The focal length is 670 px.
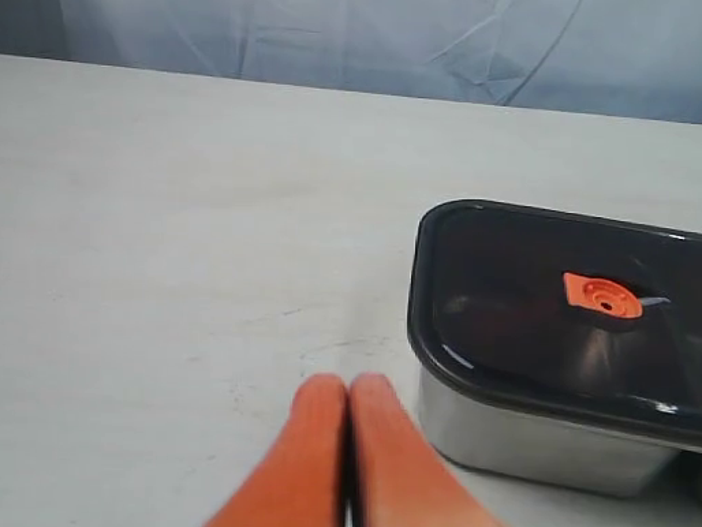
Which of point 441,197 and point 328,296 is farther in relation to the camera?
point 441,197

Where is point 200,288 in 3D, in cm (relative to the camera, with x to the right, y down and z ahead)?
(-9.0, 1.5, 39.8)

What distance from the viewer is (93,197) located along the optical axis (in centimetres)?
46.4

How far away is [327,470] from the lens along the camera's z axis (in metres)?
0.085

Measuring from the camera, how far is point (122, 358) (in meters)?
0.349

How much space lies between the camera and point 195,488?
0.294 meters

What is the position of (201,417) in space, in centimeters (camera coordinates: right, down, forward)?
(-7.2, 7.4, 32.4)

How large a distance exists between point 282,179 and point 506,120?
24.6cm

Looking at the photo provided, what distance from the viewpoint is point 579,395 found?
0.261 metres

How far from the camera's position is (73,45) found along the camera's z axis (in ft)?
2.358

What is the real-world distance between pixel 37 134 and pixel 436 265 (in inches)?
14.48

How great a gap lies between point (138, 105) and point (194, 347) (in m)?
0.306

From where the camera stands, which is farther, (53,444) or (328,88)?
(328,88)

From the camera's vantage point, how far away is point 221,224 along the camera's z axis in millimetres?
454

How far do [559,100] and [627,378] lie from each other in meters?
0.515

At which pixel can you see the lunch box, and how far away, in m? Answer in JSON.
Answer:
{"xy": [548, 441], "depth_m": 0.282}

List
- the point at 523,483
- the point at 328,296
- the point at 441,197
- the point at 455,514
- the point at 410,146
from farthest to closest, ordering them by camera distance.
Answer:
the point at 410,146, the point at 441,197, the point at 328,296, the point at 523,483, the point at 455,514

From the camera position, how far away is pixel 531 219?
36.3 centimetres
